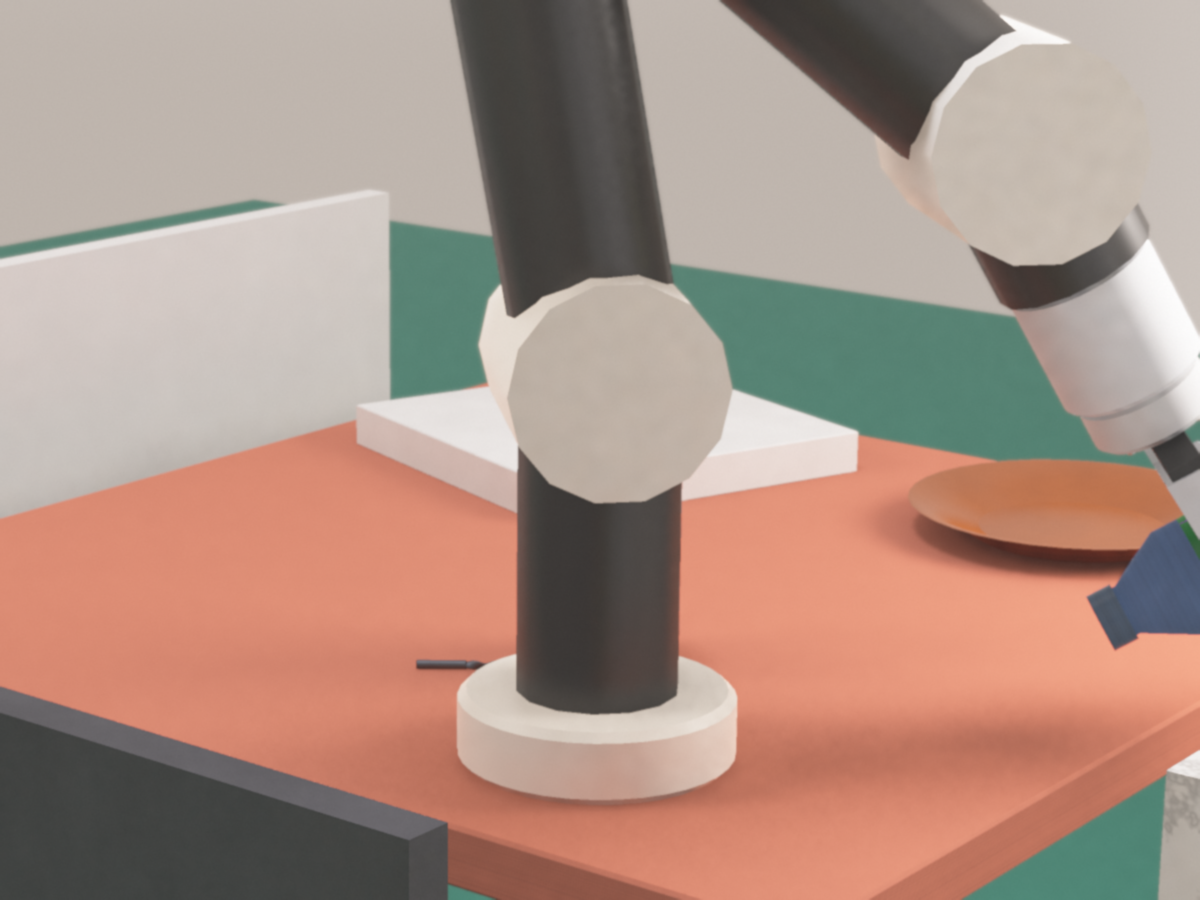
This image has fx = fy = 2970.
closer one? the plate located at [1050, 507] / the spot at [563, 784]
The spot at [563, 784], I think.

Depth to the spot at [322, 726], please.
1.45 metres, roughly.

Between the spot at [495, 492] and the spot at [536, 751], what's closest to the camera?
The spot at [536, 751], by the look of it.

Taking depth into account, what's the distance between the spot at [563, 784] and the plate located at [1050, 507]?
Straight line: 0.58 metres.

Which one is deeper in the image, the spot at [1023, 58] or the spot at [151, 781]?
That would be the spot at [1023, 58].

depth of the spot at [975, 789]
About 1.38 metres.

